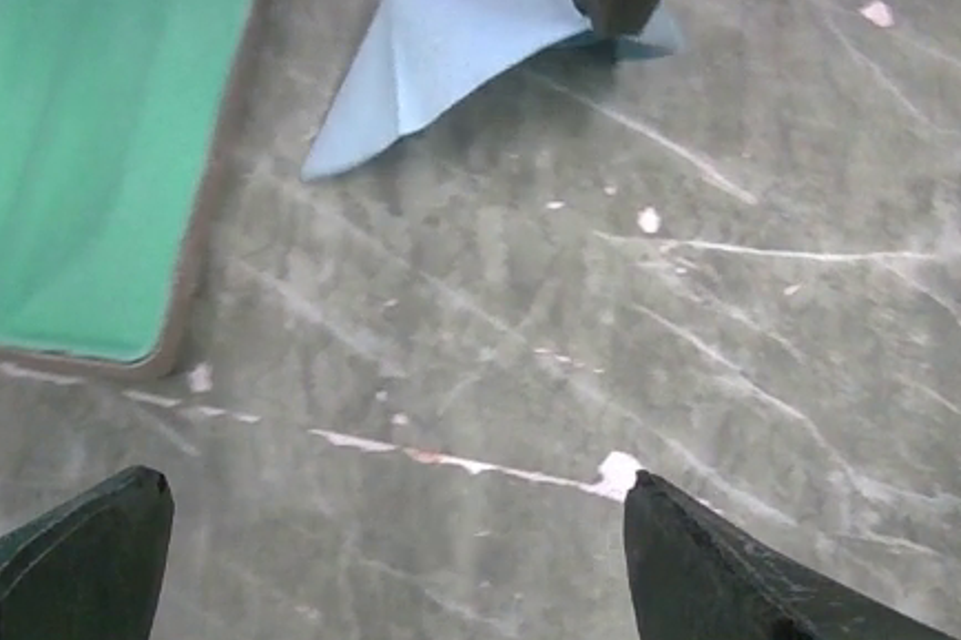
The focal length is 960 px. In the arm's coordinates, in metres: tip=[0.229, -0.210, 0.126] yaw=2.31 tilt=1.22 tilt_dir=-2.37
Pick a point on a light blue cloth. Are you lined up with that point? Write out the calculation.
Light blue cloth: at (430, 63)
Spot straight below the gripper: (445, 578)
Error right in the picture ~ -0.002 m
Error up in the picture ~ 0.132 m
Picture right, in the arm's axes = (cos(yaw), sin(yaw)) = (cos(2.31), sin(2.31)) = (-0.674, 0.739)
Picture up, in the arm's axes = (-sin(yaw), cos(yaw)) = (-0.739, -0.674)
Move = error right * picture right + error up * picture up = -0.002 * (-0.674, 0.739) + 0.132 * (-0.739, -0.674) = (-0.096, -0.090) m
Goal = tip + move = (0.229, -0.210) + (-0.096, -0.090) = (0.133, -0.300) m
Distance to move = sqrt((-0.096)**2 + (-0.090)**2) = 0.132 m
Lined up (within 0.02 m)? 0.132 >= 0.02, so no
